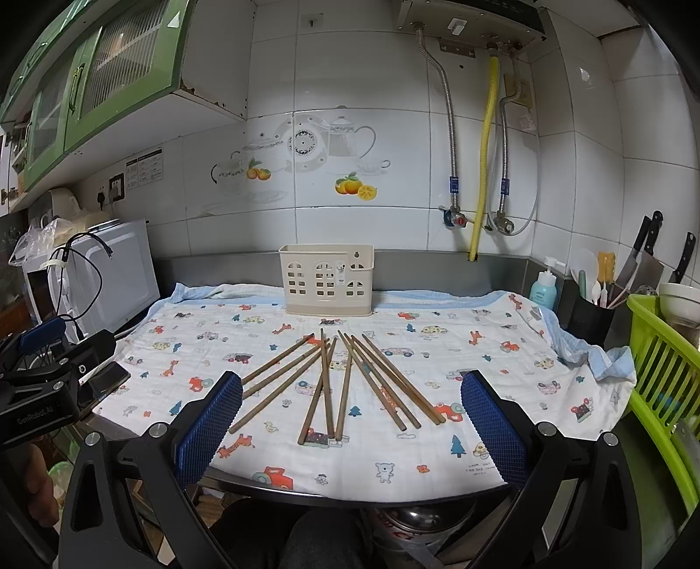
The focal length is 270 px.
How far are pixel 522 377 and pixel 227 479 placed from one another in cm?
45.0

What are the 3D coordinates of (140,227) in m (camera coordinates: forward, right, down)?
(0.552, -0.566, -0.190)

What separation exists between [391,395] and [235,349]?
294 millimetres

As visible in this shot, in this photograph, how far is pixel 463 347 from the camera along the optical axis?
46.1cm

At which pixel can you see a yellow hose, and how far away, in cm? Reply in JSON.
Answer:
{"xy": [484, 153], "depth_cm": 50.3}

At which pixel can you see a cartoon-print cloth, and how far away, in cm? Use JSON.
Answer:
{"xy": [481, 350], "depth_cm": 44.5}

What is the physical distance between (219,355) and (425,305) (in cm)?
46.6

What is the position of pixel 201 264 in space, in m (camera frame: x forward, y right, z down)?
(0.671, -0.412, -0.094)

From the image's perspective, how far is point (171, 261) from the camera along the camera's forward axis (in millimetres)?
671

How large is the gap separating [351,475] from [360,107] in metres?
0.707

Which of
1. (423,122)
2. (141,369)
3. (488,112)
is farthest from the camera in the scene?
(423,122)

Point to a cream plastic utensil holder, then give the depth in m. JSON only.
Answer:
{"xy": [327, 280], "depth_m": 0.553}

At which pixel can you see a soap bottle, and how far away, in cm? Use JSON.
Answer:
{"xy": [543, 289], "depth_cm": 50.4}

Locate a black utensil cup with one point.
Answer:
[591,317]

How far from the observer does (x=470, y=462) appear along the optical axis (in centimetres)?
24.2

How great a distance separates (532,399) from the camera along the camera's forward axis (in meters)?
0.317

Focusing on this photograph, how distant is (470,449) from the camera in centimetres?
26.0

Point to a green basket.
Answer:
[665, 372]

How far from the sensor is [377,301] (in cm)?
64.5

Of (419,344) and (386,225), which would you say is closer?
(419,344)

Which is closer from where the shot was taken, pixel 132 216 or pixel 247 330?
pixel 247 330

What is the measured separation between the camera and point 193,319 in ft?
1.846

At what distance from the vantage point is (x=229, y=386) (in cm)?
9.4
